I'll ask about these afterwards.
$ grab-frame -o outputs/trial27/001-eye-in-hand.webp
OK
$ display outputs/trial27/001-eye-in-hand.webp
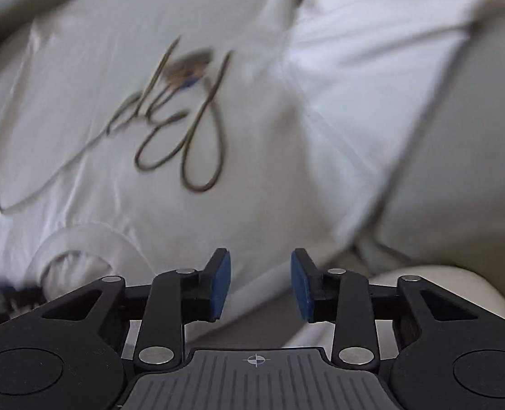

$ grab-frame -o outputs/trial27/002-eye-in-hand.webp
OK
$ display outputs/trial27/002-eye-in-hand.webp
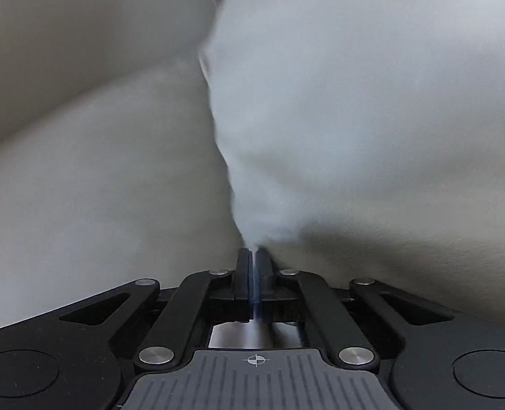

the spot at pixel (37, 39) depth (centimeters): 24.3
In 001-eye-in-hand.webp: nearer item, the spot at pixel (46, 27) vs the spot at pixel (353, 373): spot at pixel (353, 373)
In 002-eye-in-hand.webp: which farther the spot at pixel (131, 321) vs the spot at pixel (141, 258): spot at pixel (141, 258)
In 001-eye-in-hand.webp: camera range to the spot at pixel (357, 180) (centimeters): 20.6
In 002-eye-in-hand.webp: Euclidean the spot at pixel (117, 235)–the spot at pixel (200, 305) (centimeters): 15.5
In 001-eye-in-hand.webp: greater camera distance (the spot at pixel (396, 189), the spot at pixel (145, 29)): spot at pixel (145, 29)
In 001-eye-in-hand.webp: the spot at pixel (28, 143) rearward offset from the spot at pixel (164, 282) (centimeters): 24.1
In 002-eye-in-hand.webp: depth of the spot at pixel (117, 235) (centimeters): 21.5
